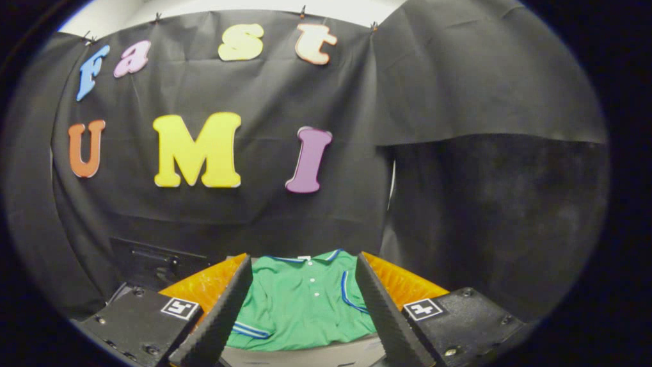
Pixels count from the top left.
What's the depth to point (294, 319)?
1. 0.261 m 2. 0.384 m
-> 1.
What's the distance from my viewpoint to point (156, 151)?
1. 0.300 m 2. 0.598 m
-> 2.
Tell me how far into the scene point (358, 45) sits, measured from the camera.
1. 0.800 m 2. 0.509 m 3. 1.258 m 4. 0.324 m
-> 1.
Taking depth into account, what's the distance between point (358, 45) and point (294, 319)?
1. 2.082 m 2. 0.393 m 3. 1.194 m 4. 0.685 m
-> 3.
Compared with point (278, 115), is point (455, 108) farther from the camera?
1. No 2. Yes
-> 1.
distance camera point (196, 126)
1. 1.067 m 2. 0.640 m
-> 2.
